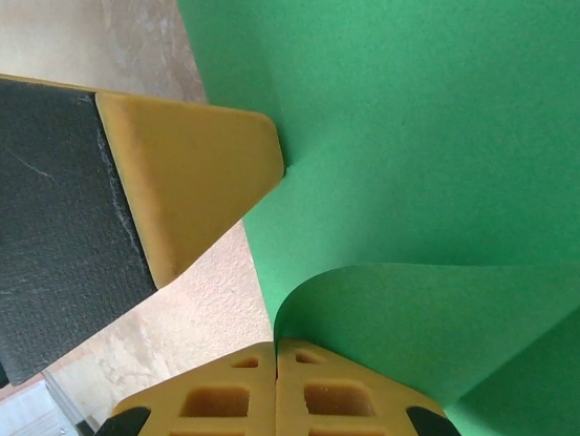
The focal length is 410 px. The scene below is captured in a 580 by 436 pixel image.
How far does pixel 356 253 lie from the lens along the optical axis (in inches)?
3.63

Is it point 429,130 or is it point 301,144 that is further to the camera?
point 301,144

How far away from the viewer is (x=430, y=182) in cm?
7.4

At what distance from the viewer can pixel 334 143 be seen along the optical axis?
8.6 cm

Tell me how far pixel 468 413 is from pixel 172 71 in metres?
0.11

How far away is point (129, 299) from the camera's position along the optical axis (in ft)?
0.24

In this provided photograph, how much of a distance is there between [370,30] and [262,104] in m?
0.03

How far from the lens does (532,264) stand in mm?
66

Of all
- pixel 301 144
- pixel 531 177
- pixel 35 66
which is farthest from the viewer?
pixel 35 66

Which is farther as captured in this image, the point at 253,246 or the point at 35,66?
the point at 35,66

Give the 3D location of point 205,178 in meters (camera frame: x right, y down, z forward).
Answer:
(-0.016, -0.008, 0.078)

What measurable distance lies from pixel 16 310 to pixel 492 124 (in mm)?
86

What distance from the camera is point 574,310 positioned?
6.2 centimetres

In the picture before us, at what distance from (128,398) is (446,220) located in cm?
6.2

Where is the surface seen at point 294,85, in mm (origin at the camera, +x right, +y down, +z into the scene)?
(1, -28, 88)

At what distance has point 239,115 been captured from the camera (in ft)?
0.28

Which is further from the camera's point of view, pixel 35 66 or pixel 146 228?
pixel 35 66

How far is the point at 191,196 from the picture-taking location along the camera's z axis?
0.07 metres

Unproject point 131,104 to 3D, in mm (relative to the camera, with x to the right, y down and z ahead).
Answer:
(-26, -18, 66)

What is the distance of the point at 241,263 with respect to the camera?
0.13m

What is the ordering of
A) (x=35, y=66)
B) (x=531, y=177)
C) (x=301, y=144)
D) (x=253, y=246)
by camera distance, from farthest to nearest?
1. (x=35, y=66)
2. (x=253, y=246)
3. (x=301, y=144)
4. (x=531, y=177)

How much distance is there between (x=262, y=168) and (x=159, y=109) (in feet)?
0.09

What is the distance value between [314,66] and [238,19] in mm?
24
